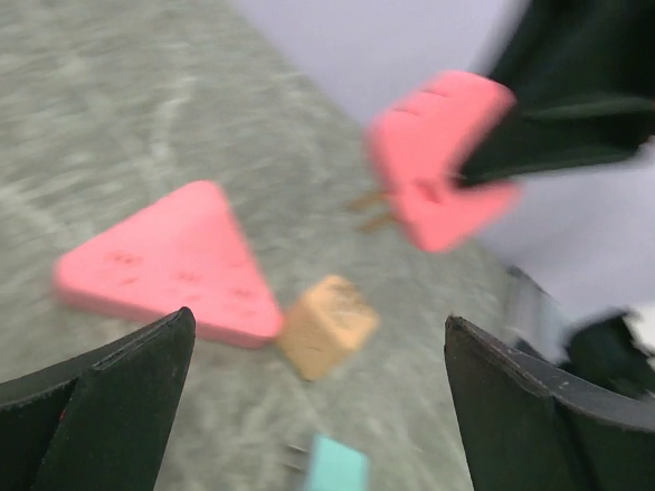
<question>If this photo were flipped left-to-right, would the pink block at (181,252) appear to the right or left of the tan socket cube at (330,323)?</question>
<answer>Right.</answer>
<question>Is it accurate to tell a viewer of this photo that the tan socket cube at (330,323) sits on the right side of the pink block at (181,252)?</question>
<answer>Yes.</answer>
